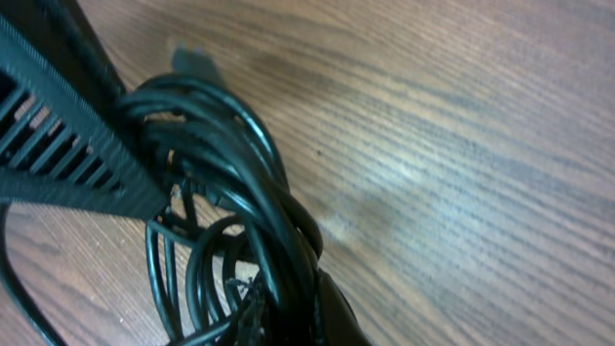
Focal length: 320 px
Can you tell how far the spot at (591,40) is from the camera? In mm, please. Estimated at 201 millimetres.
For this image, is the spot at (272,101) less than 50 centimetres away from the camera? Yep.
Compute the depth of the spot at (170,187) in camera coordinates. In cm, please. Somewhere near 11.9 centimetres.
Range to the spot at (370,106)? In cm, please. About 22.5 centimetres.
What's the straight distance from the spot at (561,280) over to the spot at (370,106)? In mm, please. I'd say 156 millimetres.
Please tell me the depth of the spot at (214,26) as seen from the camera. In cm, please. 26.5 centimetres.
